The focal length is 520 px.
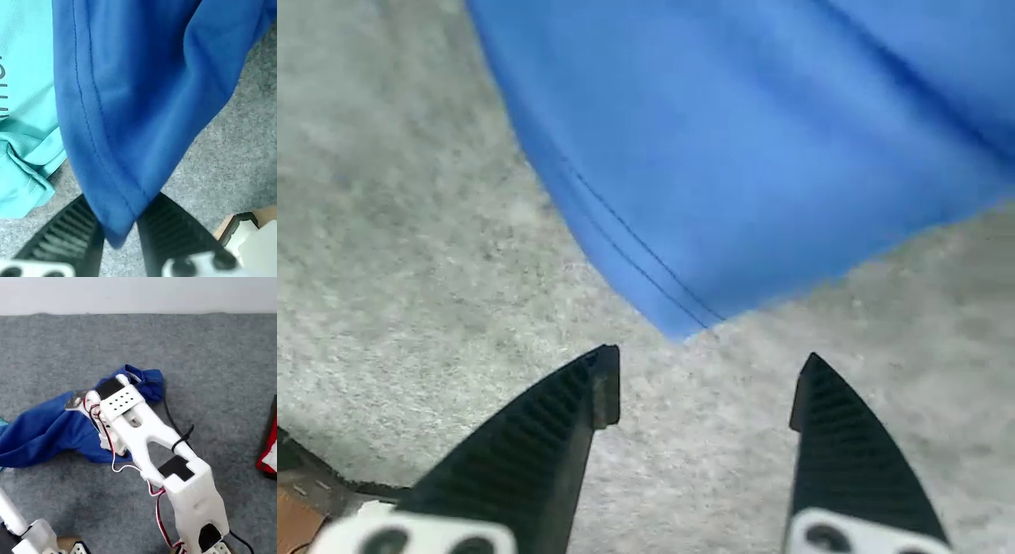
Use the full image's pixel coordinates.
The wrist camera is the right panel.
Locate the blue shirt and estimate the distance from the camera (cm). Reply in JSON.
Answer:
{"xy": [739, 151], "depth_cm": 13.1}

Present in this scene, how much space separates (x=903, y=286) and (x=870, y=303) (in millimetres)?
10

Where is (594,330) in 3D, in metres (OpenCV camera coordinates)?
(-0.021, 0.018, 0.172)

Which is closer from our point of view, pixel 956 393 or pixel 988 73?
pixel 988 73

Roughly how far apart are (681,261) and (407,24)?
0.090 m

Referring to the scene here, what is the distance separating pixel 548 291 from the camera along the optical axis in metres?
0.164

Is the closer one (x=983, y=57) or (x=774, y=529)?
(x=983, y=57)

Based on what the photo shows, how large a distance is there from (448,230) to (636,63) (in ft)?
0.247

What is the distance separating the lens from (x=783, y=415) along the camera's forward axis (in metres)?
0.187

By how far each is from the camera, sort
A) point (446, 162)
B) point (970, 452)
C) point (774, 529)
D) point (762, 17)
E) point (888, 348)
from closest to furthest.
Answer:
point (762, 17)
point (446, 162)
point (888, 348)
point (970, 452)
point (774, 529)

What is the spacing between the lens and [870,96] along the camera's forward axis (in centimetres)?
11.9

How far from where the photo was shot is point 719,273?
151 millimetres

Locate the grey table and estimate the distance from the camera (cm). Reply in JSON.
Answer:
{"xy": [405, 231], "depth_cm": 15.7}

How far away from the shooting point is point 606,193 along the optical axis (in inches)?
5.55

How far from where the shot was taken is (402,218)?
154mm

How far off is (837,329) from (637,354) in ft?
0.213

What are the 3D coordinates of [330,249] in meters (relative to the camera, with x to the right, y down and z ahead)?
(-0.103, -0.009, 0.164)

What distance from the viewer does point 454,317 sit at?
0.574ft

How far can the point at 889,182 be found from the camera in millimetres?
130
